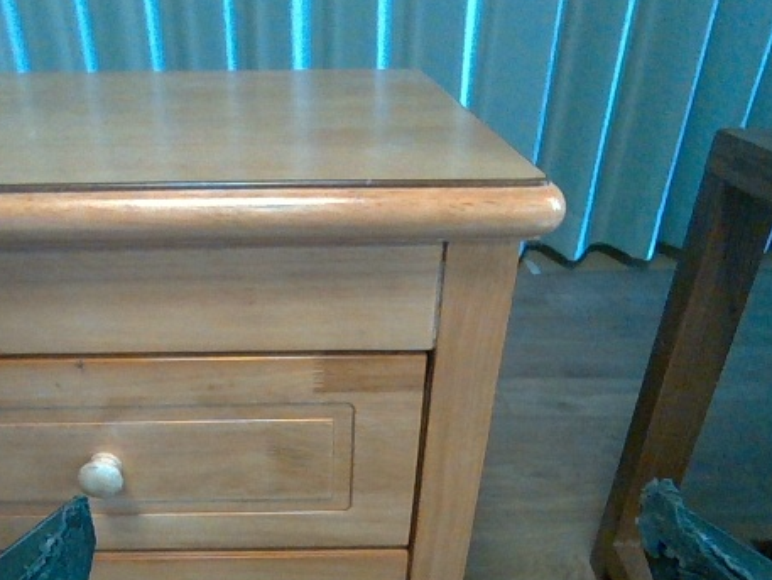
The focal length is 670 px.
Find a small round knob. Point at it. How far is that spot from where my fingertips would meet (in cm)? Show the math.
Where the fingertips would meet: pixel (354, 514), depth ≈ 10.0 cm
Small round knob: pixel (100, 477), depth ≈ 37.9 cm
Forward = object depth − fingertip depth = 37.9 − 10.0 = 27.9 cm
Right of the fingertips ≈ -12.2 cm
Down from the fingertips ≈ 4.2 cm
Straight-line distance = √(forward² + right² + down²) = √(27.9² + (-12.2)² + 4.2²) = 30.7 cm
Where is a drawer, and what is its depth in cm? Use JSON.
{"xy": [242, 452], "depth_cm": 39.4}
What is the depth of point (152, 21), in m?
1.182
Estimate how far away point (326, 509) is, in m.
0.420
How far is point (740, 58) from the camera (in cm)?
120.3
